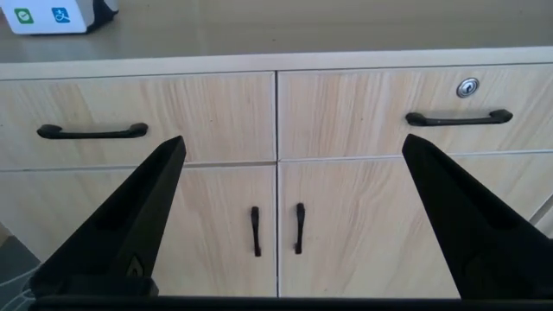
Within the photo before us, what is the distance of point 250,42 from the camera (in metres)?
0.330

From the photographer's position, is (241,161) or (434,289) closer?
(241,161)

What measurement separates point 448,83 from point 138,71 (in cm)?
36.6

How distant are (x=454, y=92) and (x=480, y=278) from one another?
0.355 m

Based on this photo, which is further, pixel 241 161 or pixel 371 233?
pixel 371 233

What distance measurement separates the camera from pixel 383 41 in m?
0.339

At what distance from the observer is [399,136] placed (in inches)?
16.05

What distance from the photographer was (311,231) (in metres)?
0.552

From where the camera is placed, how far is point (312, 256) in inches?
24.52

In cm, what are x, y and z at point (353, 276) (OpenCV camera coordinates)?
(19.7, 30.2, 71.4)

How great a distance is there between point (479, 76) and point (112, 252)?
1.393 feet

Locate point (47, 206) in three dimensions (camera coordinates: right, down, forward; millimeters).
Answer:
(-368, 79, 454)

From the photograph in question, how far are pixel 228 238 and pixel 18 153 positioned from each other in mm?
345

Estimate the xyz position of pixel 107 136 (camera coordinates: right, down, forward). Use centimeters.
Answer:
(-20.6, -2.6, 34.4)

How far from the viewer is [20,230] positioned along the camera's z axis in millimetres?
496

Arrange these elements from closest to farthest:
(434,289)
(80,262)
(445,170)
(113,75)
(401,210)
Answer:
(80,262)
(445,170)
(113,75)
(401,210)
(434,289)

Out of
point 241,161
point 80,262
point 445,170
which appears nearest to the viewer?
point 80,262

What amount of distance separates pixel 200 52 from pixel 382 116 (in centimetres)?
24.4

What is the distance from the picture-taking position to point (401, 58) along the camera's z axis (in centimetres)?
32.2

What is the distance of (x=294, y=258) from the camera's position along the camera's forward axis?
62.1cm

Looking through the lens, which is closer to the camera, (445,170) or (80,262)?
(80,262)

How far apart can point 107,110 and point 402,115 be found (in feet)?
1.225

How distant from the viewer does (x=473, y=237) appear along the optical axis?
0.081 meters
